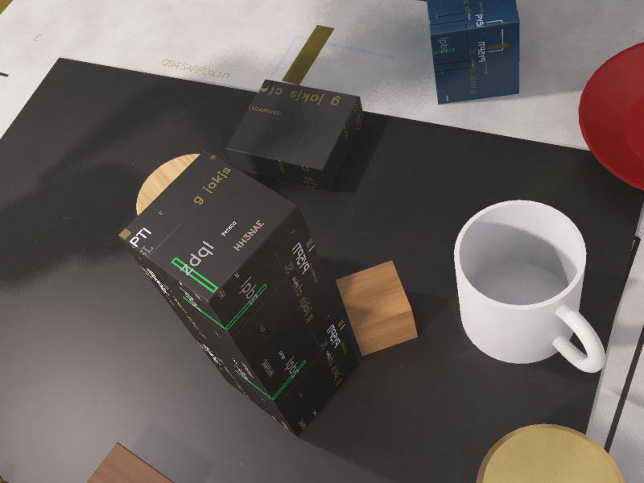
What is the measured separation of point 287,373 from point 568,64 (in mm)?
376

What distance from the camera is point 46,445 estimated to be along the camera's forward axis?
1.907 feet

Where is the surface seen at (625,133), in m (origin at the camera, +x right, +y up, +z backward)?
(0.235, 0.084, -0.623)

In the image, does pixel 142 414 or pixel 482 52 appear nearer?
pixel 142 414

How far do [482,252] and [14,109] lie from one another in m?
0.49

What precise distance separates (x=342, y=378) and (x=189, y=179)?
7.88 inches

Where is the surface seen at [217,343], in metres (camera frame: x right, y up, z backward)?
(-0.060, -0.059, -0.467)

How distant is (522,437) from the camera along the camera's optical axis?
19.00 inches

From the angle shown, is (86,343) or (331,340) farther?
(86,343)

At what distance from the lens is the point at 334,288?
604mm

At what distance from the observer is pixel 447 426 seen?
0.53 meters

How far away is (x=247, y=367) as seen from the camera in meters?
0.46

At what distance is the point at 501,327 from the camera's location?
1.658 feet

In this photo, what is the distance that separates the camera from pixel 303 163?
63.7 centimetres

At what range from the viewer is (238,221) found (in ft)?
1.34

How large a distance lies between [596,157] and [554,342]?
0.507ft

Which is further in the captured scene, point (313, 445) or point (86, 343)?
point (86, 343)
